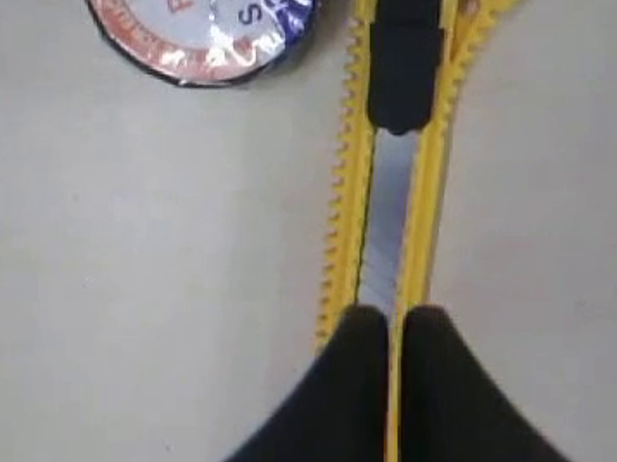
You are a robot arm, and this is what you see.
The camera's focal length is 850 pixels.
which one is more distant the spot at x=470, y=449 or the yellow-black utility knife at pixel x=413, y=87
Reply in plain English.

The yellow-black utility knife at pixel x=413, y=87, by depth.

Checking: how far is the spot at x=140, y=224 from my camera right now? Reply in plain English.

Depth: 8.2 inches.

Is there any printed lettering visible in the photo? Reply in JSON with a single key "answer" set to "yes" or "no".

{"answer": "yes"}

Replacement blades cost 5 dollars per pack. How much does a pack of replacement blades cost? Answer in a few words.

5 dollars

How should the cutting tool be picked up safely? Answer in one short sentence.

Grip it by its handle and keep clear of the blade's edge and tip.

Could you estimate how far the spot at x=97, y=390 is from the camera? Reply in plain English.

About 8.6 inches.

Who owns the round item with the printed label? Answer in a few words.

Can't tell from the photo.

